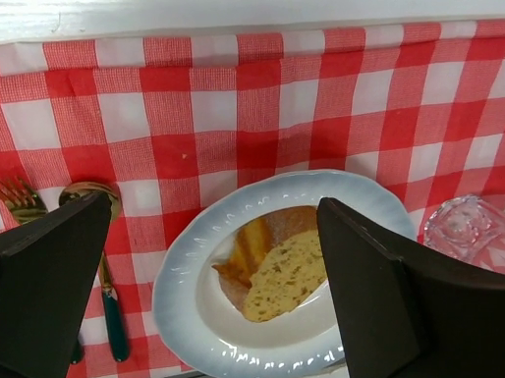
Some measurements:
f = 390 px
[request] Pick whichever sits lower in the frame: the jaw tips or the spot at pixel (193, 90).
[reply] the jaw tips
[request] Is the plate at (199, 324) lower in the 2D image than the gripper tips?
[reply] yes
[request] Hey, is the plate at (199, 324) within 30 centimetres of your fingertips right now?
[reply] yes
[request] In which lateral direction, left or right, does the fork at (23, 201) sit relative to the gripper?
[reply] left
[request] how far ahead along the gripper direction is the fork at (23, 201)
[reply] approximately 2 inches
